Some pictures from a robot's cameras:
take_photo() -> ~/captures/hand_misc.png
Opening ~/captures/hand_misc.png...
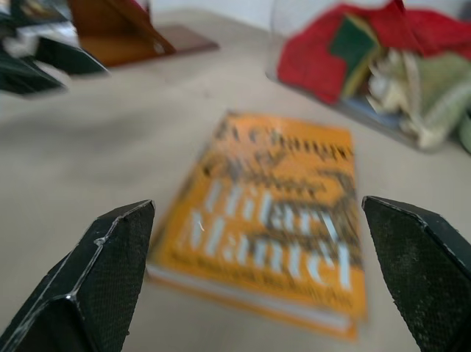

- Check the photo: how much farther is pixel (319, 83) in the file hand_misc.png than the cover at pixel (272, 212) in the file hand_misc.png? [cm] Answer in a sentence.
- That's about 20.4 cm.
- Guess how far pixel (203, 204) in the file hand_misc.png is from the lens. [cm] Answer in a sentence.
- The depth is 24.8 cm.
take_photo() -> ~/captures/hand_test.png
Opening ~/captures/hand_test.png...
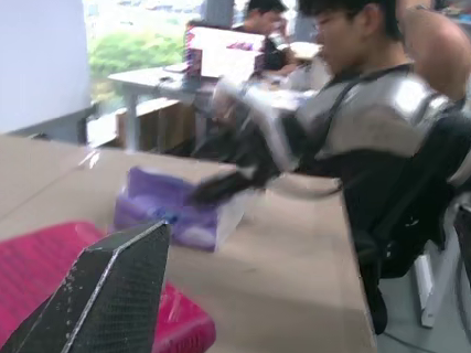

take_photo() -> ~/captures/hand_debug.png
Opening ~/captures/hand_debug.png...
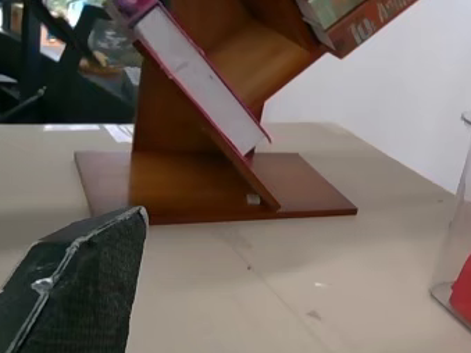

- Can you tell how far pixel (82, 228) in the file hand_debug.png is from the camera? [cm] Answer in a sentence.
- I'd say 8.7 cm.
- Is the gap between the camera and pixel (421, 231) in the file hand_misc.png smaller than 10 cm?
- yes
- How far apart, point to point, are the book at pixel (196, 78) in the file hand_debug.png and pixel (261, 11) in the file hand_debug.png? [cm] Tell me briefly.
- Best guess: 21.2 cm.
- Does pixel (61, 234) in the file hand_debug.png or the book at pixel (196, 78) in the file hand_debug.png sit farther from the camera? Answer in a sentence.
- It would be the book at pixel (196, 78) in the file hand_debug.png.
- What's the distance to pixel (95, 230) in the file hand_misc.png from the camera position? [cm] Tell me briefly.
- Approximately 7.2 cm.
